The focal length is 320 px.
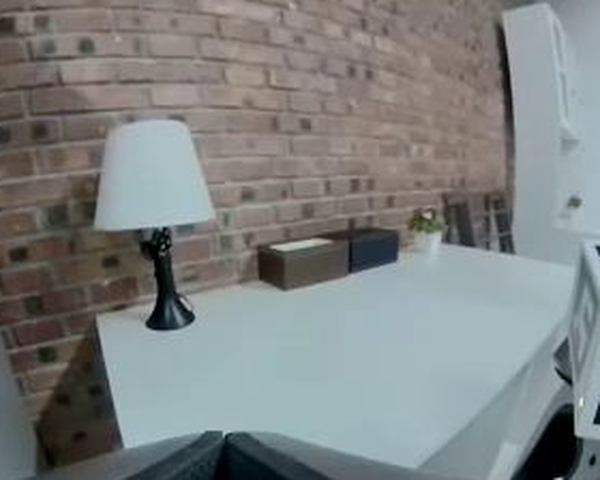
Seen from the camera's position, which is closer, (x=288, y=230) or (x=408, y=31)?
(x=288, y=230)

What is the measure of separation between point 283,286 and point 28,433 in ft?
2.096

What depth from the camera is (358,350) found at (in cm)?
48.1

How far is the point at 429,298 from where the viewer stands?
0.693 m

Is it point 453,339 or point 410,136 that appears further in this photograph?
point 410,136

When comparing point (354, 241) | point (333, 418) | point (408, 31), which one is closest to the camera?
point (333, 418)

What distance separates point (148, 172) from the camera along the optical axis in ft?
1.480

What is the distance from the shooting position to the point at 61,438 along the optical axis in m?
0.544

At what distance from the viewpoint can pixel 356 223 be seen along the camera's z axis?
1.044m

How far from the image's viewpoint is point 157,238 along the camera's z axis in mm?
526

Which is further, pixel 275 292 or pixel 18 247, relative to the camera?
pixel 275 292

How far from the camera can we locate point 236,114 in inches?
29.57

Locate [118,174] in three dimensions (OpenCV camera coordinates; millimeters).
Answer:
(-271, -107, 443)

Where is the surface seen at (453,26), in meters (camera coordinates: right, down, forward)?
(0.708, -0.933, 1.325)

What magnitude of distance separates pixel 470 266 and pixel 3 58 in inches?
48.59

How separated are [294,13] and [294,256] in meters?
0.658

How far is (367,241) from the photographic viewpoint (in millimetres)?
885

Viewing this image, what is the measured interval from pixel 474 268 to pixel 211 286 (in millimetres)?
733

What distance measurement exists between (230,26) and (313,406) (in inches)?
32.05

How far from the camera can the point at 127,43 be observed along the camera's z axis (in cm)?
57.3

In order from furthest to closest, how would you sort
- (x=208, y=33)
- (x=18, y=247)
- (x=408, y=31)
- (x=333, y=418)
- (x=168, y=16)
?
(x=408, y=31)
(x=208, y=33)
(x=168, y=16)
(x=18, y=247)
(x=333, y=418)

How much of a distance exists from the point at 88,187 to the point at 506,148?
2.012 meters

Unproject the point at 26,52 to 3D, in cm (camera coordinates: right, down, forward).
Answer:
(-49.9, -39.0, 45.0)
